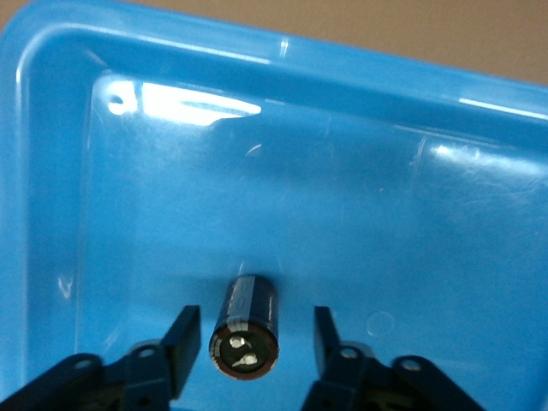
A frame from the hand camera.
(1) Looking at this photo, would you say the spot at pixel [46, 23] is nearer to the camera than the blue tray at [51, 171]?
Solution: Yes.
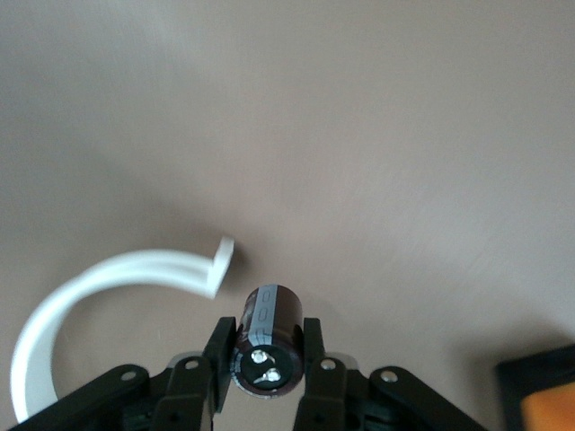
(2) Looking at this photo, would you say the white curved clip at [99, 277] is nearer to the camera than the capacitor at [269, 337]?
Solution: No.
